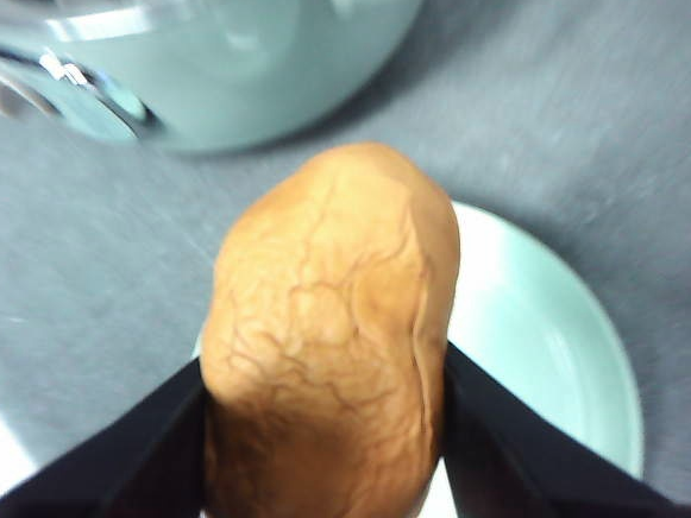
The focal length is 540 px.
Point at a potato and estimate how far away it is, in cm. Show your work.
Pixel: (335, 271)
Edge pixels: (207, 320), (444, 346)
Size in the image = √((444 − 207)² + (346 − 320)²) = 238 px
Real size ≈ 4.3 cm
Distance = focal length × real size ÷ size in the image = 540 × 4.3 ÷ 238 = 9.8 cm
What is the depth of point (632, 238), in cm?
26.5
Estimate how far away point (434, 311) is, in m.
0.093
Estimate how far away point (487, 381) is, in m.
0.104
